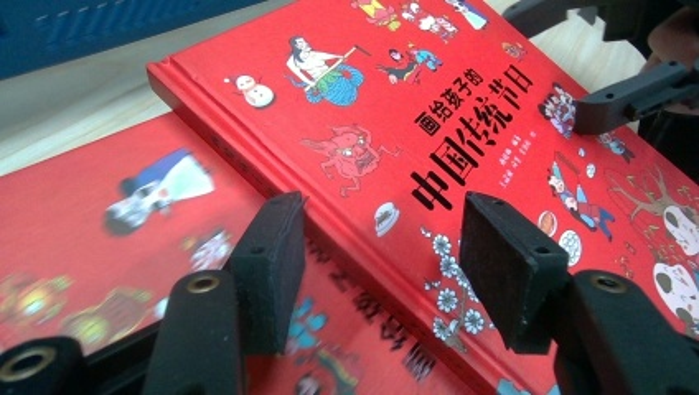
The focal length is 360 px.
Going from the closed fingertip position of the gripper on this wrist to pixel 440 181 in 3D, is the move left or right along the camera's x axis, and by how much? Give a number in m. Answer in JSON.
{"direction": "right", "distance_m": 0.020}

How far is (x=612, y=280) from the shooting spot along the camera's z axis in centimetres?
6.2

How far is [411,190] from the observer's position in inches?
4.24

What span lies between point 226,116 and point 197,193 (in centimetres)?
2.2

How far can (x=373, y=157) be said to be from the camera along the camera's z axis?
4.26 inches

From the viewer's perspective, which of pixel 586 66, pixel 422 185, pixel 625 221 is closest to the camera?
pixel 422 185

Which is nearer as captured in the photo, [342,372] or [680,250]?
[342,372]

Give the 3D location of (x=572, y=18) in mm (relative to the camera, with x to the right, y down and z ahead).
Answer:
(226, -182, 360)

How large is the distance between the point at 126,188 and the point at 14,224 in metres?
0.028

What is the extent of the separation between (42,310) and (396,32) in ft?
0.508

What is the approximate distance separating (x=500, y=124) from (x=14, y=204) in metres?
0.165

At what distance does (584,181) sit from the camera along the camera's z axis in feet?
0.504

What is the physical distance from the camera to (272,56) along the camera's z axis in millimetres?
114

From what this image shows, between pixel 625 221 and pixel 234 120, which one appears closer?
pixel 234 120

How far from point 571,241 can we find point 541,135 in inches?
2.17

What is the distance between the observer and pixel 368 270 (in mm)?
89

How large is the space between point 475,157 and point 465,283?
0.178 feet

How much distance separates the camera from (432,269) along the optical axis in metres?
0.097

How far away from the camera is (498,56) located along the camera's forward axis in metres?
0.180

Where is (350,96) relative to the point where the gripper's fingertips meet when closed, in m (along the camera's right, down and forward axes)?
(-0.009, -0.041, 0.006)

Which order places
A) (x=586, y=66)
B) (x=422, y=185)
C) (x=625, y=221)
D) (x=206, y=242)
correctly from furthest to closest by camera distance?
1. (x=586, y=66)
2. (x=625, y=221)
3. (x=422, y=185)
4. (x=206, y=242)

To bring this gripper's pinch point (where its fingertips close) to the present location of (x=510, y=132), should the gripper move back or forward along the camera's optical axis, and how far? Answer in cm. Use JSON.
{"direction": "forward", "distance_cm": 3.9}

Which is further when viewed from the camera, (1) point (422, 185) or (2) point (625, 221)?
(2) point (625, 221)

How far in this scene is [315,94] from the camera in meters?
0.113

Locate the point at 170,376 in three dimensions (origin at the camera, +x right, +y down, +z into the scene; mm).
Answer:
(-23, 23, 45)

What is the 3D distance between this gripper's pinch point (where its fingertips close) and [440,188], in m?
0.022

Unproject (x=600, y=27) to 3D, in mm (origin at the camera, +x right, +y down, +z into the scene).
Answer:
(270, -184, 382)
